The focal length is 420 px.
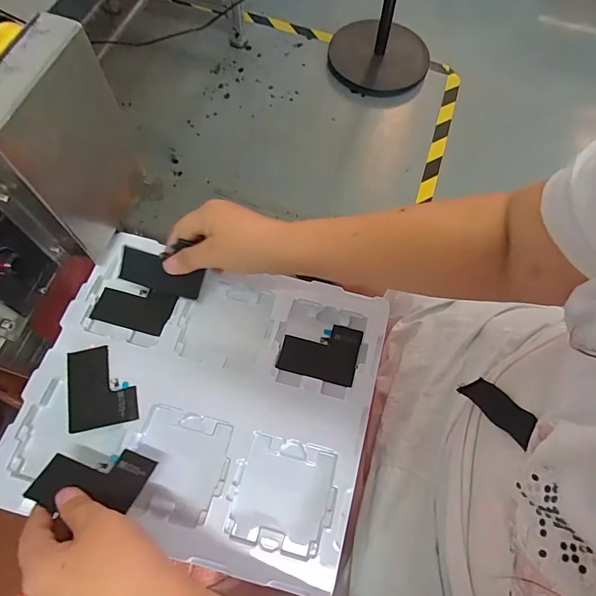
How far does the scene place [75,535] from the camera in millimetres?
275

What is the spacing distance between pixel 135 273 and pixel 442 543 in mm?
367

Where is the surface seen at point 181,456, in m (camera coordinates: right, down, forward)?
(-0.107, 0.147, 0.386)

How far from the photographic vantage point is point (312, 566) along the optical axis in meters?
0.343

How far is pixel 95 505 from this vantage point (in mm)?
295

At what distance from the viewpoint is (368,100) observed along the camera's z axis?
1.360 m

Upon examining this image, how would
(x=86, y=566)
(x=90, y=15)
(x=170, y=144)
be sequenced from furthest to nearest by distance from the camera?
1. (x=90, y=15)
2. (x=170, y=144)
3. (x=86, y=566)

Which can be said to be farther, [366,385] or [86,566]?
[366,385]

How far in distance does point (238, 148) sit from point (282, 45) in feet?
1.553

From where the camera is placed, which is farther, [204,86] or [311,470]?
[204,86]

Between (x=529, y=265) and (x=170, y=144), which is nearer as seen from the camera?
(x=529, y=265)

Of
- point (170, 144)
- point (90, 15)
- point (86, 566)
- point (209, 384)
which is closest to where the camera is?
point (86, 566)

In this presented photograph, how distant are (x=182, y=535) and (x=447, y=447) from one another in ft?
0.826

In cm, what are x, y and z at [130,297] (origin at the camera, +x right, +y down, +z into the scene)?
(-17.5, -0.1, 44.6)

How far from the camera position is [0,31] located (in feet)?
1.063

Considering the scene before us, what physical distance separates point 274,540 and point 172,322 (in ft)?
0.741

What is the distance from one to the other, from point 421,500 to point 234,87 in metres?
1.337

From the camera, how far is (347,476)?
373mm

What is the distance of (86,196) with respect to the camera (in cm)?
109.2

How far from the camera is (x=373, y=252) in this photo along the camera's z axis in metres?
0.339

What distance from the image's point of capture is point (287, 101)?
1349mm

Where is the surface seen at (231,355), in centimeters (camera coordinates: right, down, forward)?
(-6.5, 5.8, 41.9)

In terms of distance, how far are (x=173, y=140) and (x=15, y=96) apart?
3.326 feet
